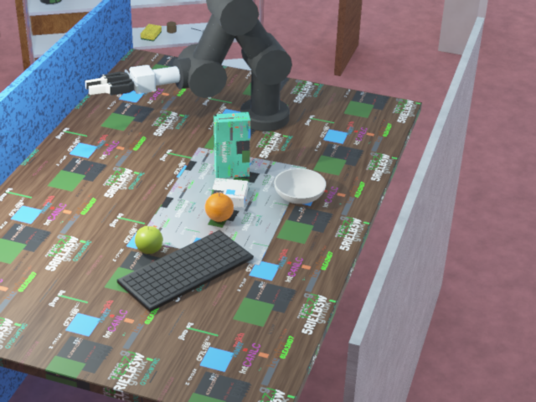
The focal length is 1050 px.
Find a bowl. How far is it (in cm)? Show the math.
Position in the image: (300, 185)
Endpoints: (275, 186), (325, 186)
Size in pixels = 325 - 275 = 50 px
Actual size ≈ 13.0 cm
Distance from the camera = focal length * actual size / size in pixels = 1050 * 13.0 / 50 = 273.0 cm
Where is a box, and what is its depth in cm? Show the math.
Position in the image: (232, 145)
Endpoints: (214, 145), (249, 145)
Size in pixels = 249 - 214 = 35 px
Actual size ≈ 9.2 cm
Distance from the camera = focal length * actual size / size in pixels = 1050 * 9.2 / 35 = 276.0 cm
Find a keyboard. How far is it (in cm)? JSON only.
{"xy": [184, 270], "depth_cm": 243.2}
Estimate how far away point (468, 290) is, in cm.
347.6
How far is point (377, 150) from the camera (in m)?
2.899
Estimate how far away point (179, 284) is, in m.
2.391
